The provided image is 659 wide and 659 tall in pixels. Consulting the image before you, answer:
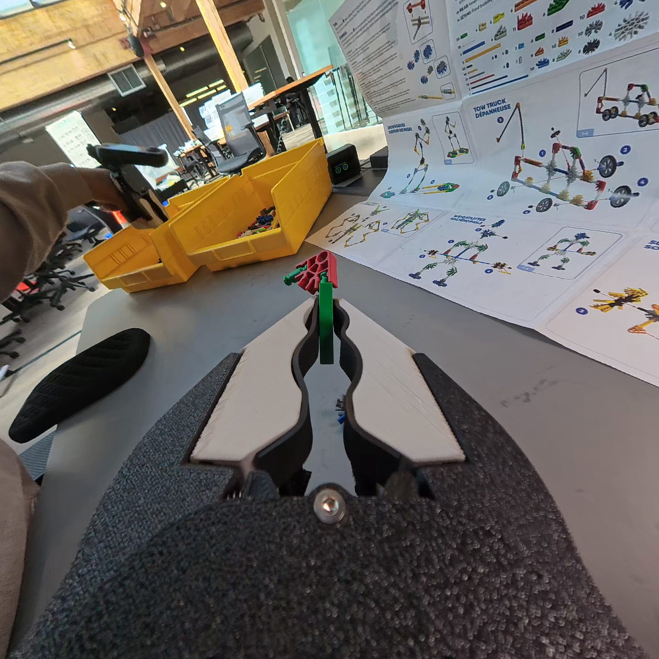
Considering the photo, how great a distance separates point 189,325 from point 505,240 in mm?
416

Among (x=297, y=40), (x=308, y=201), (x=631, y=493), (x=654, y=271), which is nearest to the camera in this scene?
(x=631, y=493)

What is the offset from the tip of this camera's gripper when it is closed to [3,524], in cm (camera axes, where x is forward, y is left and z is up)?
(6.1, 25.1, -16.5)

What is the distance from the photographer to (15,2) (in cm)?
436.1

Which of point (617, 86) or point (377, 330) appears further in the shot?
point (617, 86)

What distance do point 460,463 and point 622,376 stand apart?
6.91 inches

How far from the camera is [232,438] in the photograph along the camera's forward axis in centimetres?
6.8

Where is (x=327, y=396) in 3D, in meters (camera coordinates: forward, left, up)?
(0.229, 0.001, -0.056)

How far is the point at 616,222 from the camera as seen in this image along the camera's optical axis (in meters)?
0.247

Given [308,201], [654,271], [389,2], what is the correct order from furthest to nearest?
[308,201], [389,2], [654,271]

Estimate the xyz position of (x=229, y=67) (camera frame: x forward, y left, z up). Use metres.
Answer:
(4.211, 1.529, 3.991)

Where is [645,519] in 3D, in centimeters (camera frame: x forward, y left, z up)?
(12.2, -13.9, -8.4)

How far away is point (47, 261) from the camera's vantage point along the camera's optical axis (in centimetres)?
315.1

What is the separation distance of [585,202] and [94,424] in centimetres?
57.0

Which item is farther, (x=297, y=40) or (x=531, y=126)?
(x=297, y=40)

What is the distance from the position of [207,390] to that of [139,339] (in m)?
0.394

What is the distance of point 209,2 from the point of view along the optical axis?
3.755 m

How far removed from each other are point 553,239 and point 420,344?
17.4 centimetres

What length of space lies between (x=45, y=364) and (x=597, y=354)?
3.422 meters

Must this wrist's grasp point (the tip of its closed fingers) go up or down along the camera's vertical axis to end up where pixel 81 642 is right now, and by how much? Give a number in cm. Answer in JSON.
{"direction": "down", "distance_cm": 5.7}

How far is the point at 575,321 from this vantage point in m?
0.199

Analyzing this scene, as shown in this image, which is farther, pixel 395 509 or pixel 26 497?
pixel 26 497

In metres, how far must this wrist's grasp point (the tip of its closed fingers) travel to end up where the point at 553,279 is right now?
0.205

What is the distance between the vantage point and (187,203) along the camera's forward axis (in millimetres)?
724

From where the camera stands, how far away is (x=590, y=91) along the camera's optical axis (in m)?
0.235

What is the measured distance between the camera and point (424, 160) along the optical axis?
434 millimetres

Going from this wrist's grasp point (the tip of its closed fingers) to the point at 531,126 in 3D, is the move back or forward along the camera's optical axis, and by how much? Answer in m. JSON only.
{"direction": "forward", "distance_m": 0.133}
